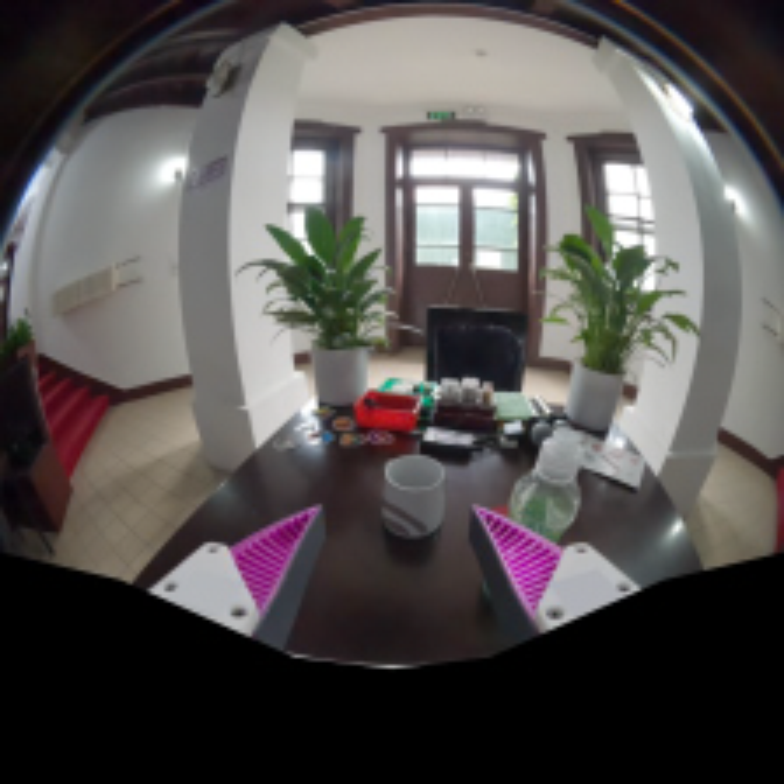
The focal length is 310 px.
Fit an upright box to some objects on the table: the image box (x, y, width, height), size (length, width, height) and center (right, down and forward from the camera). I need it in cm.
- white ceramic mug: [382, 455, 62, 84], [9.0, 8.3, 9.1], [3.2, 15.4, 42.7] cm

